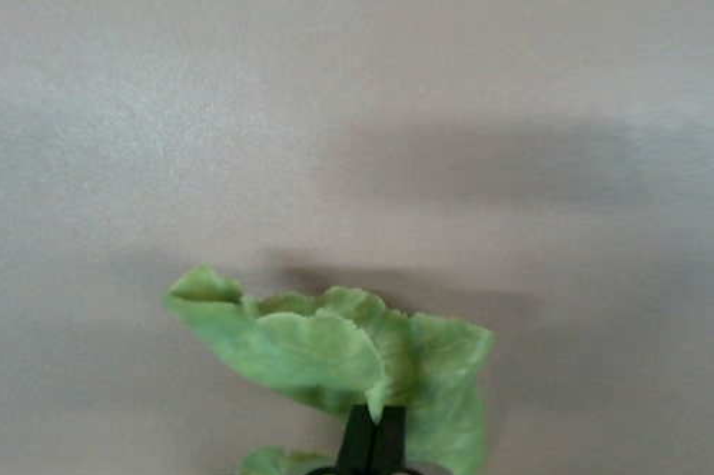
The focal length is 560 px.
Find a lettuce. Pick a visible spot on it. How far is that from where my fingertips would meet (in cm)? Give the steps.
Where the fingertips would meet: pixel (377, 454), depth ≈ 16.4 cm
Lettuce: pixel (336, 349), depth ≈ 15.7 cm
Ahead = object depth - fingertip depth = 15.7 - 16.4 = -0.7 cm
Right of the fingertips ≈ -1.1 cm
Down from the fingertips ≈ -3.3 cm
Straight-line distance = √(ahead² + right² + down²) = √((-0.7)² + (-1.1)² + (-3.3)²) = 3.5 cm
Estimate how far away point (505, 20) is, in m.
0.207
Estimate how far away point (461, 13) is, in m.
0.205
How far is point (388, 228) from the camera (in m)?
0.218
